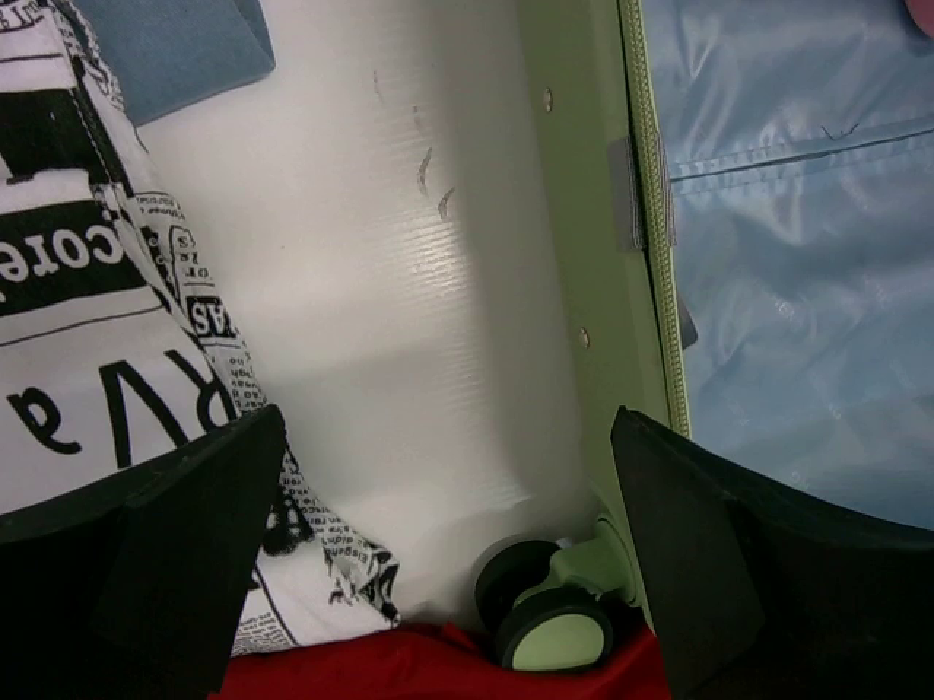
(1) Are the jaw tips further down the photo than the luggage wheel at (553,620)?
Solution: No.
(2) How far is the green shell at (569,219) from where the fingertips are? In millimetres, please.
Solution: That's about 113 mm.
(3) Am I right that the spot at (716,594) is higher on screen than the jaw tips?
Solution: No.
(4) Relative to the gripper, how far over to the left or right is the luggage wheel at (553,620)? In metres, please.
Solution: From here, 0.043 m to the right.
